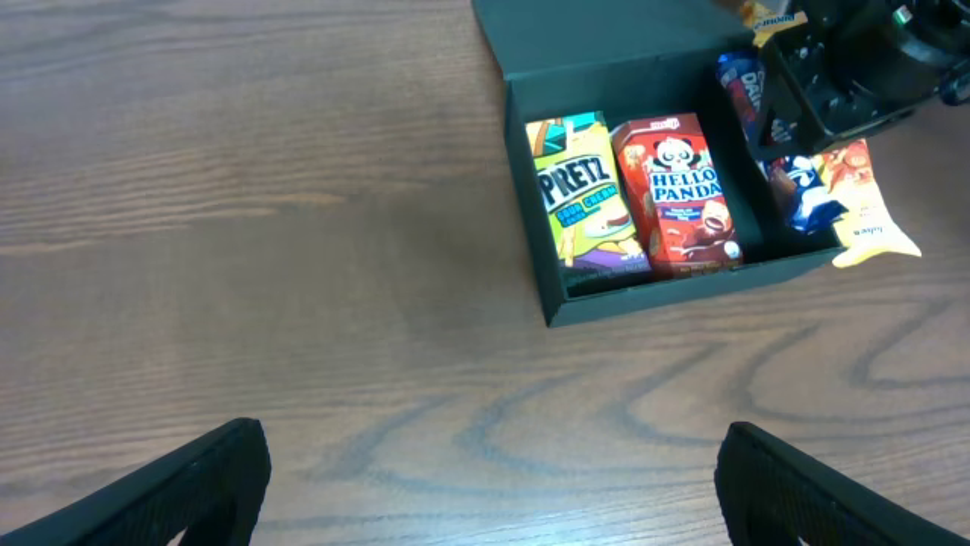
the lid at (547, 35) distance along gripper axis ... 0.38 m
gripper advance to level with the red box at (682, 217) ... 0.28 m
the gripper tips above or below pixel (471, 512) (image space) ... above
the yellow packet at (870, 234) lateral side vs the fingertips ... right
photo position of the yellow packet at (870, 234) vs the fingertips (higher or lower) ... higher
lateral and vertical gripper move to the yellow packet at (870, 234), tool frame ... 0.30 m to the right, 0.07 m down
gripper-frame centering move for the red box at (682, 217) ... 0.14 m to the right, 0.05 m down
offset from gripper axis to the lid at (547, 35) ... 0.05 m to the right, 0.07 m up
